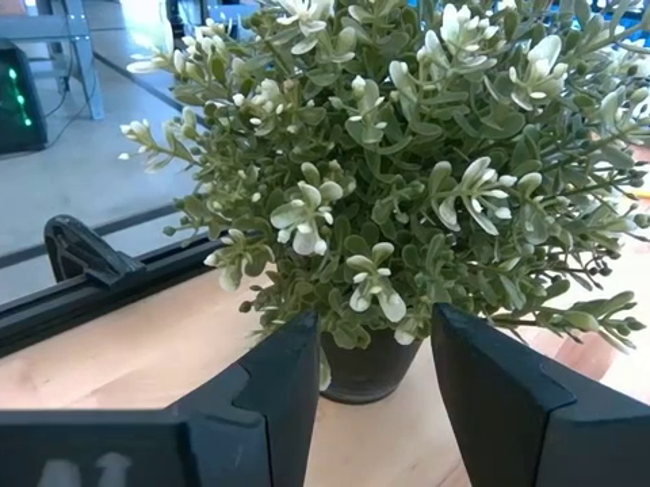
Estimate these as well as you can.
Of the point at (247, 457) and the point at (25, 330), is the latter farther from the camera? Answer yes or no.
Yes.
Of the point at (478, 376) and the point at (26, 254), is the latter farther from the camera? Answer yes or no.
Yes.
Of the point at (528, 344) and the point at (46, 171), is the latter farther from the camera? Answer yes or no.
Yes.
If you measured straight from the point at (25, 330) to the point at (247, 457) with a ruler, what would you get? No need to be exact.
Around 0.27 meters.
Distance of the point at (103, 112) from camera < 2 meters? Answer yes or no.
No.
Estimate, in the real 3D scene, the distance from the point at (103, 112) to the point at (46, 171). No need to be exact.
Around 0.73 meters.
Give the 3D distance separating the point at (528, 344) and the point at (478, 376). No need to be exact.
Around 0.23 meters.
